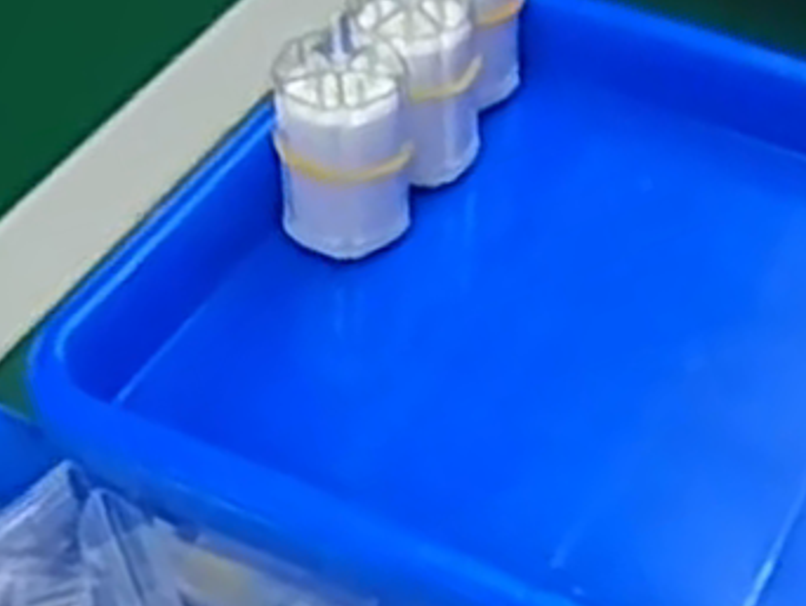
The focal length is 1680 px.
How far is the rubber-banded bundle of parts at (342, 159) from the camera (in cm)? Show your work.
Edge pixels: (327, 29), (352, 261)
Real size ≈ 7.2 cm
Apparent size = √((352 - 327)² + (261 - 29)²) = 233 px
Depth = focal length × real size / apparent size = 1680 × 7.2 / 233 = 51.9 cm
